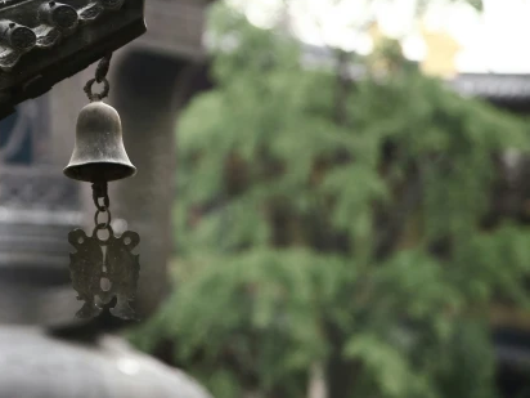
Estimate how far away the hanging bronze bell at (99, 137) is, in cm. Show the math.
Edge pixels: (99, 100), (99, 182)
Physical size ~ 27.3 cm
Size in the image = 182 - 100 = 82 px
Focal length ~ 3230 px
Depth = focal length * physical size / size in the image = 3230 * 27.3 / 82 = 1075.4 cm
